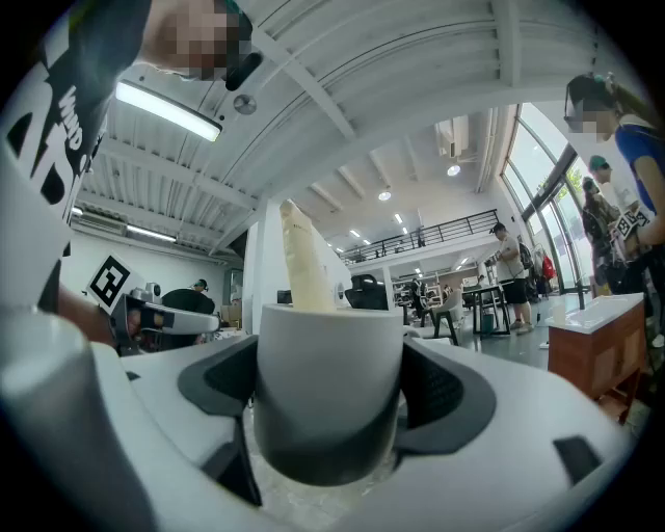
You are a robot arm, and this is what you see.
1. camera to the spot at pixel (386, 171) distance pls
[A] 31 feet
[B] 10 feet
[C] 18 feet
[D] 54 feet
[C]
2. which is nearer, the spot at pixel (230, 231) or the spot at pixel (323, 118)
[A] the spot at pixel (323, 118)
[B] the spot at pixel (230, 231)
[A]
3. What is the true 3D distance from the spot at pixel (219, 256) to the spot at pixel (230, 231)?
[A] 17 feet
[B] 6 feet
[C] 10 feet
[D] 30 feet
[B]
